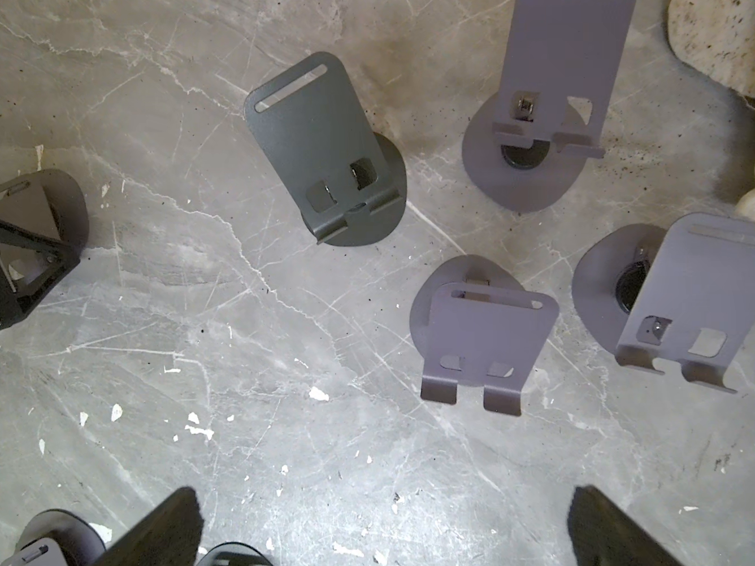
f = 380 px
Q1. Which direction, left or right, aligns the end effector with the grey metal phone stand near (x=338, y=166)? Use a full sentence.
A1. In the photo, the grey metal phone stand near (x=338, y=166) is found to the left of the gripper.

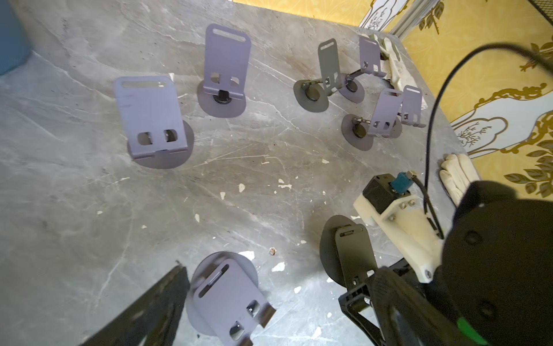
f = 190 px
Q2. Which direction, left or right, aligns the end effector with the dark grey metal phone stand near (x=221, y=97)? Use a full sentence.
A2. In the photo, the dark grey metal phone stand near (x=221, y=97) is found to the left of the gripper.

